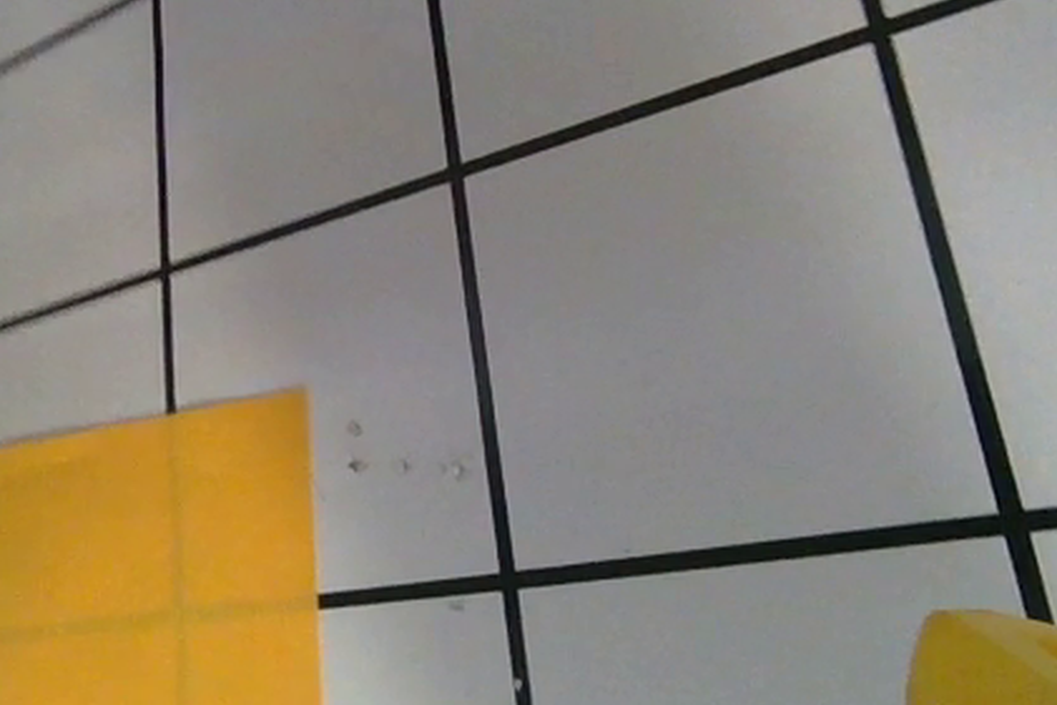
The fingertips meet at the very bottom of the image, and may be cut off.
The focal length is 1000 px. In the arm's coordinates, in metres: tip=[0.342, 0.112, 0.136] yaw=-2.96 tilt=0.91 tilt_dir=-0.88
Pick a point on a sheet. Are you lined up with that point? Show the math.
Sheet: at (119, 651)
Spot straight below the gripper: (748, 635)
Gap right in the image ≈ -0.174 m
Gap up in the image ≈ -0.005 m
Image right, in the arm's axes = (cos(yaw), sin(yaw)) = (cos(-2.96), sin(-2.96)) = (-0.984, -0.181)
Image up, in the arm's axes = (-sin(yaw), cos(yaw)) = (0.181, -0.984)
Move = gap right × image right + gap up × image up = -0.174 × (-0.984, -0.181) + (-0.005) × (0.181, -0.984) = (0.170, 0.036) m
Goal = tip + move = (0.342, 0.112) + (0.170, 0.036) = (0.512, 0.148) m
Length of the move = √(0.170² + 0.036²) = 0.174 m
Lined up (within 0.02 m)? 0.174 ≥ 0.02, so no
